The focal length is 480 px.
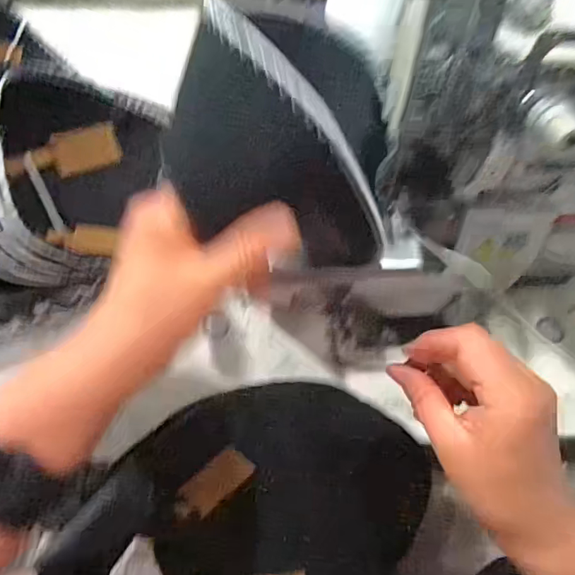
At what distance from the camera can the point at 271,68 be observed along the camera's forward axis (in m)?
0.22

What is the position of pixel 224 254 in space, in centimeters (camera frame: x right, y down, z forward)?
(-3.3, -1.6, 25.0)

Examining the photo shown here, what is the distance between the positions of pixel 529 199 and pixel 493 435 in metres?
0.19

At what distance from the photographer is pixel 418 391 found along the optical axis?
0.30m

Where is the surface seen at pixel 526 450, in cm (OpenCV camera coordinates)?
(12.7, 8.7, 25.6)

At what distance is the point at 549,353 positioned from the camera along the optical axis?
43.2 cm

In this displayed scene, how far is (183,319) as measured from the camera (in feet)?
0.82

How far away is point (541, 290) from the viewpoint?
1.490 feet

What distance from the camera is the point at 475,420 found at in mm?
269

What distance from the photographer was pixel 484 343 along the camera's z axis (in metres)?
0.27

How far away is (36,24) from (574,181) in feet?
1.77

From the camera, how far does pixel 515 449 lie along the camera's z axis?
256 mm

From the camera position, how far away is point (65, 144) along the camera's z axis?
1.433ft

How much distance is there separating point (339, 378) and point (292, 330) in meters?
0.06

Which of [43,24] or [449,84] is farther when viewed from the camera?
[43,24]

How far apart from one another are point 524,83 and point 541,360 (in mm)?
246

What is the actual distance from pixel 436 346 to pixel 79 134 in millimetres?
366

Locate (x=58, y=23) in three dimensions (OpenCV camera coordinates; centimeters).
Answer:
(-25.3, -28.9, 54.0)

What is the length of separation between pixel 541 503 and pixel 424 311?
22.6 centimetres
